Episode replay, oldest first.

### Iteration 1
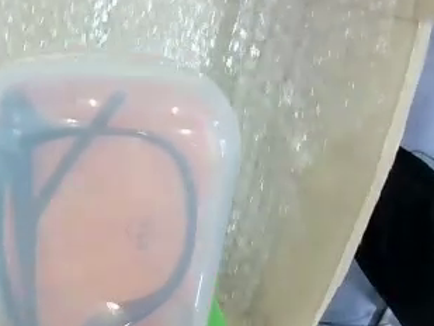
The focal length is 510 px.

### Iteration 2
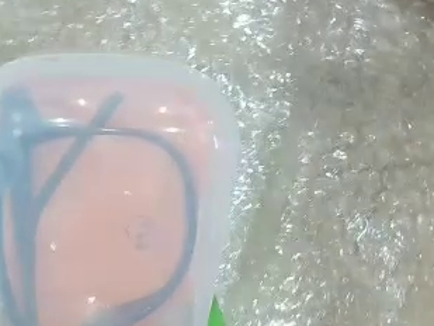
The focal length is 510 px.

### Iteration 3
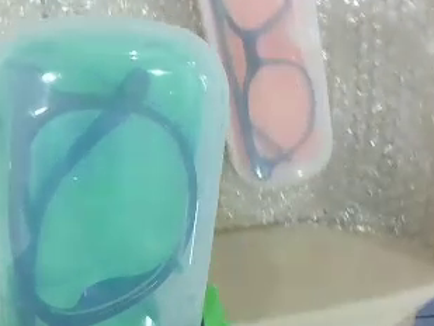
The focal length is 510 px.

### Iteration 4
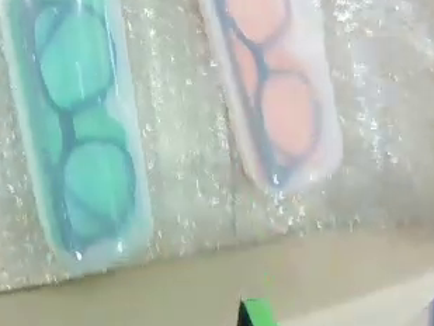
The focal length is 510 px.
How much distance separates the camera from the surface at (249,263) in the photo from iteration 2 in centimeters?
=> 19.5 cm
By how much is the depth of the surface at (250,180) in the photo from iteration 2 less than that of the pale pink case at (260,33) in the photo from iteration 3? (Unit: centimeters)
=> 7.7 cm
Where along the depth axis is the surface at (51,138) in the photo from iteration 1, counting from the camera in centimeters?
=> 10.2 cm
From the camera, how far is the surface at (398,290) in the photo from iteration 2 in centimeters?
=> 18.2 cm
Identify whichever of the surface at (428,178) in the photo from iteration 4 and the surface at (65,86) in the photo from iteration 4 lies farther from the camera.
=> the surface at (428,178) in the photo from iteration 4
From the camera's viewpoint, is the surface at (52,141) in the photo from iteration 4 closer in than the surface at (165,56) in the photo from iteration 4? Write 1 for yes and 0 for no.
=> 1
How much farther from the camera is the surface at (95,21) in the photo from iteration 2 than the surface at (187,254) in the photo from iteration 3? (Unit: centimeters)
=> 3.7 cm
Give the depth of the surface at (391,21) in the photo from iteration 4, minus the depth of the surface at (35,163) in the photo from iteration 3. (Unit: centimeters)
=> 18.8 cm
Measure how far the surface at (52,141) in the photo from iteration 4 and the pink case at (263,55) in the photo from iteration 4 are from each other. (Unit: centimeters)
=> 12.2 cm
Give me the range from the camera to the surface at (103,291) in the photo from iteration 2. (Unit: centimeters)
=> 11.4 cm
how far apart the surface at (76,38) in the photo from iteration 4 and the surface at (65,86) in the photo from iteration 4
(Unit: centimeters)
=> 2.5 cm
